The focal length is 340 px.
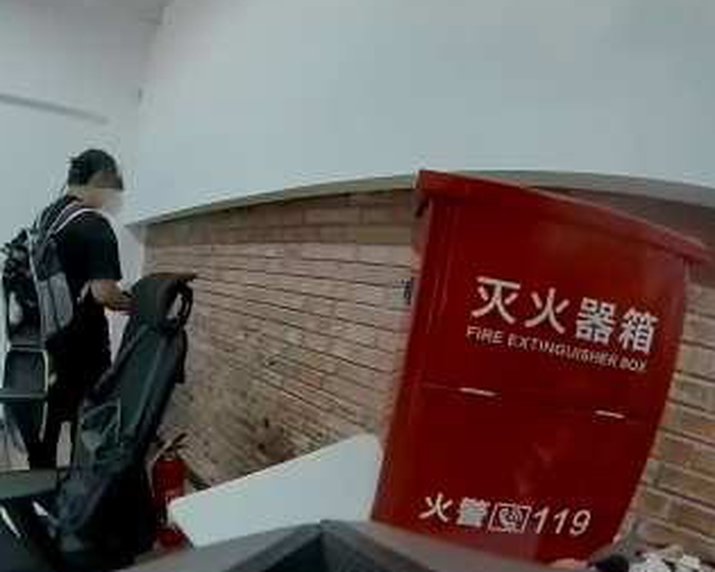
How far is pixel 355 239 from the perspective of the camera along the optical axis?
3.443 feet

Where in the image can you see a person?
(85, 305)

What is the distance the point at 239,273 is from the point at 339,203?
1.854ft

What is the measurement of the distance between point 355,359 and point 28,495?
2.862 ft

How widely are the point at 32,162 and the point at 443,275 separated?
2.574 meters

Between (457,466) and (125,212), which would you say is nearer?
(457,466)

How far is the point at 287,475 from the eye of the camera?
2.055ft

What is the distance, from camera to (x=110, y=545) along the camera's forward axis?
0.544 metres

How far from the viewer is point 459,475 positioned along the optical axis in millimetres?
344

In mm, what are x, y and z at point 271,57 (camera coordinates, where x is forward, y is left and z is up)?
(1185, 297, 870)

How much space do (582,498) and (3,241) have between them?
107.79 inches

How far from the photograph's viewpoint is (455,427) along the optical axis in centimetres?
34.8

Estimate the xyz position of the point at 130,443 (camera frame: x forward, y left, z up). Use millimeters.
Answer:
(628, 522, -351)

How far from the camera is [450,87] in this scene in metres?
0.757

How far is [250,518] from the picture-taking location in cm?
46.6

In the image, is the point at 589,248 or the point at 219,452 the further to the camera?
the point at 219,452

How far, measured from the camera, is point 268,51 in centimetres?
120.3

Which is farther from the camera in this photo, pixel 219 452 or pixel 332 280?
pixel 219 452
